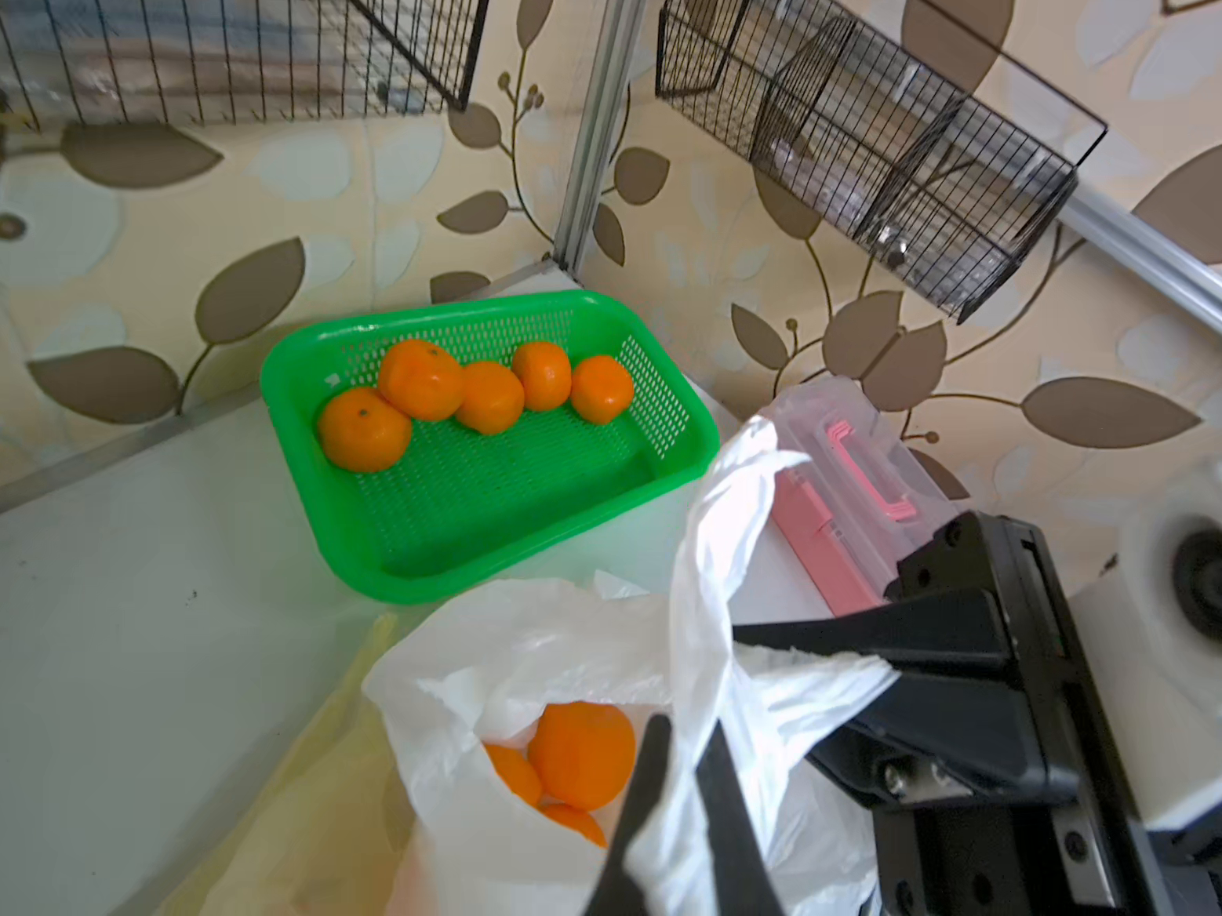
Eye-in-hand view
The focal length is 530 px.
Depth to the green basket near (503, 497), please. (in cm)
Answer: The green basket near (503, 497) sits about 53.9 centimeters away.
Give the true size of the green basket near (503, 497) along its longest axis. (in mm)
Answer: 373 millimeters end to end.
